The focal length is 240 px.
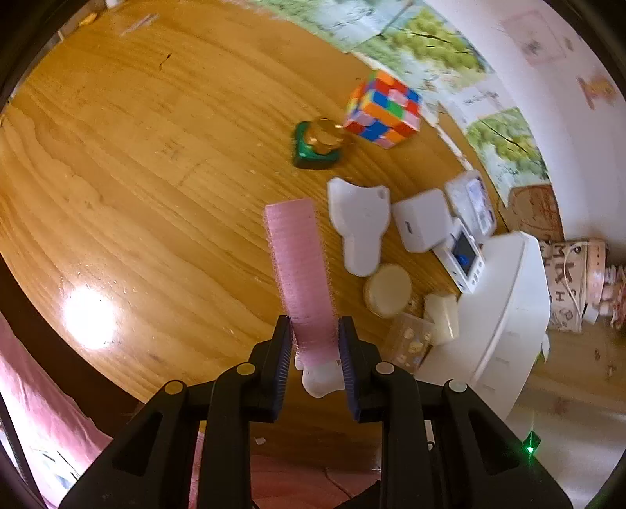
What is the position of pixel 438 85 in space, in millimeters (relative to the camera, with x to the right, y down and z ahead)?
(194, -274, 260)

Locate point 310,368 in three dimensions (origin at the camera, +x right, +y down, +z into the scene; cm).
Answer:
(-0.2, 5.8, 12.2)

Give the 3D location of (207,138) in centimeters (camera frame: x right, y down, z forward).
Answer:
(-8.9, -10.3, 16.9)

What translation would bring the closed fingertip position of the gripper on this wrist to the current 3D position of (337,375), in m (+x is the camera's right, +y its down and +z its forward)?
(0.014, 0.032, 0.000)

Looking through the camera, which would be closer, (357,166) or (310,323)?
(310,323)

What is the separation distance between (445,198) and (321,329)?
9.54 inches

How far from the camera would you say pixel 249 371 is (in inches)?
2.87

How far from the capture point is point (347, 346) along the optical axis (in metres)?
0.090

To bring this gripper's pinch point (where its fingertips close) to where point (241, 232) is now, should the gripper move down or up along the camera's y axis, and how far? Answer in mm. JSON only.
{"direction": "up", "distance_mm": 58}

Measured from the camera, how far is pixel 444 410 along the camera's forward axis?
0.187 ft

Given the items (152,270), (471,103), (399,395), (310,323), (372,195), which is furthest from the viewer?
(471,103)

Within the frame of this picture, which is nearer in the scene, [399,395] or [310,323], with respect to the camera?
[399,395]

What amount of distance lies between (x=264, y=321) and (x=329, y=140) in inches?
5.97

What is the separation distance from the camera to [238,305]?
0.185 meters

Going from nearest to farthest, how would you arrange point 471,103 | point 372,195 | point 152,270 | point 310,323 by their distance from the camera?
point 310,323
point 152,270
point 372,195
point 471,103

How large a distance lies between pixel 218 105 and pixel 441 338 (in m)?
0.320

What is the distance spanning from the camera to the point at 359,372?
0.074 metres

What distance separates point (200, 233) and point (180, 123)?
0.335ft

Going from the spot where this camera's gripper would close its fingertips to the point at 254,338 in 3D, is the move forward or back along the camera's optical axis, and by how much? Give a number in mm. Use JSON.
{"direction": "forward", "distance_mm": 59}

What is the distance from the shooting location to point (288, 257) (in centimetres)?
10.1

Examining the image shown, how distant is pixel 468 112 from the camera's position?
0.886 feet

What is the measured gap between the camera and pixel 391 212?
0.230 meters

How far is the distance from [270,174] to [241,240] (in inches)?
2.34

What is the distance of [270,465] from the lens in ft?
0.629

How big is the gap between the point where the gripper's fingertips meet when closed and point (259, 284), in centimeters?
7.5

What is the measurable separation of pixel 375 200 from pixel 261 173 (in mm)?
101

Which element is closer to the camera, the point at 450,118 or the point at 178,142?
the point at 178,142
